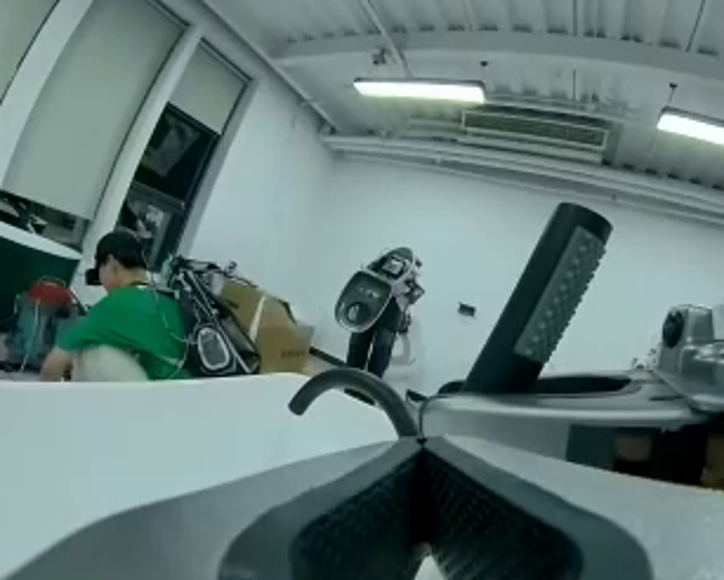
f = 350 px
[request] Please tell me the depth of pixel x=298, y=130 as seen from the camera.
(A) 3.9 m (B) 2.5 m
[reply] (A)
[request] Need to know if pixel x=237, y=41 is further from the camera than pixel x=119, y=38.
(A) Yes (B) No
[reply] (A)
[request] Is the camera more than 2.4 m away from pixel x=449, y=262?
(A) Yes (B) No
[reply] (A)
